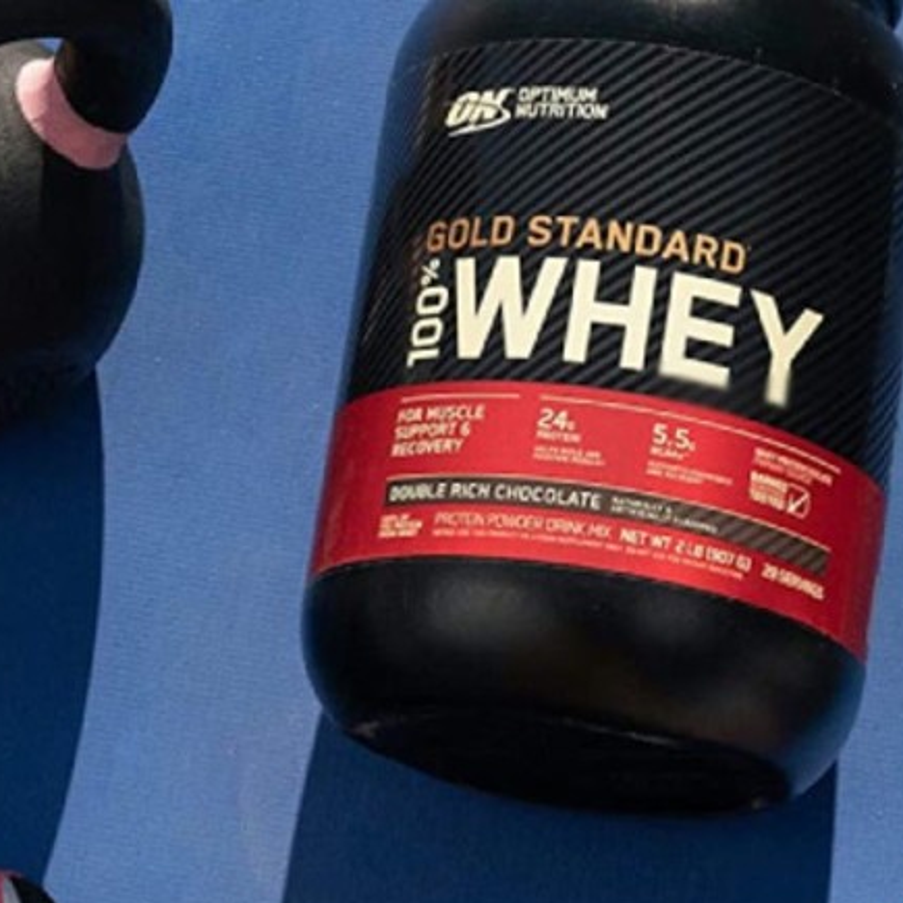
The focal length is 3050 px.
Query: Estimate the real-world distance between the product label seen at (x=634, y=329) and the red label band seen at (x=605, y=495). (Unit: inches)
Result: About 1.9 inches
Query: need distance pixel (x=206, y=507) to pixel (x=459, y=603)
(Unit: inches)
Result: About 8.3 inches
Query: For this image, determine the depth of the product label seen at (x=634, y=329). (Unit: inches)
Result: About 33.4 inches
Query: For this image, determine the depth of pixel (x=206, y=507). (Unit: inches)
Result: About 40.8 inches
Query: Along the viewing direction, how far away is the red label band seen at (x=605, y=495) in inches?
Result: About 33.1 inches
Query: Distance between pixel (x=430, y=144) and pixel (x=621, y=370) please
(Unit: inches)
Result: About 3.7 inches
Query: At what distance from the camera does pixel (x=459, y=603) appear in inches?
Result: About 33.2 inches
